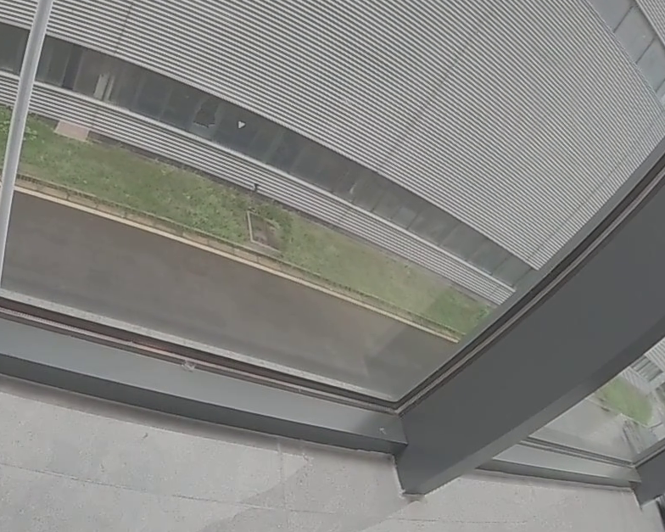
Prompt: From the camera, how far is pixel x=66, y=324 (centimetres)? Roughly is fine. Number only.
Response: 51

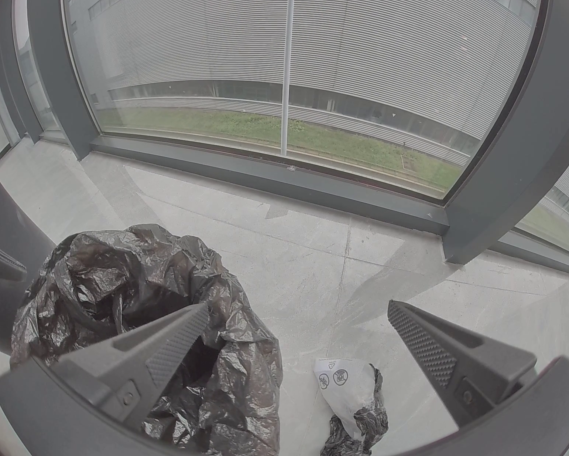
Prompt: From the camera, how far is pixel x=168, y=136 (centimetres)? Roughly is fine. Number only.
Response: 55

